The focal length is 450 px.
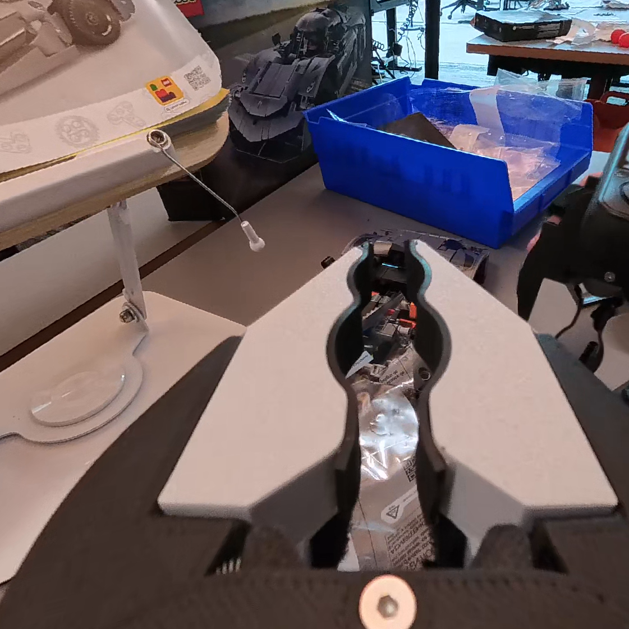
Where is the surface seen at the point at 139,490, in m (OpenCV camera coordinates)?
(-0.024, 0.025, 0.072)

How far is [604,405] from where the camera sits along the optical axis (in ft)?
0.235

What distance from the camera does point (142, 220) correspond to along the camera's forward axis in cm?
60.7

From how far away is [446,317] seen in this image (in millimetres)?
96

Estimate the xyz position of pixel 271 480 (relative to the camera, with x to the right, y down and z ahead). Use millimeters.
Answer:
(-5, 24, 70)

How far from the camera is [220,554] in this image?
0.063 meters

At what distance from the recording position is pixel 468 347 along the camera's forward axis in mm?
88

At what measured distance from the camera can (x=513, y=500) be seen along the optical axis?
61mm

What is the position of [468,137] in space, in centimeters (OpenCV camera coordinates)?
(20.5, -23.4, 55.5)

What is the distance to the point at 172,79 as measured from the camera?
300 mm

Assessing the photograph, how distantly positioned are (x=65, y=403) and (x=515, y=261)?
404 mm

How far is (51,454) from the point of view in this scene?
1.125ft

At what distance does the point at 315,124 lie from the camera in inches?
21.46
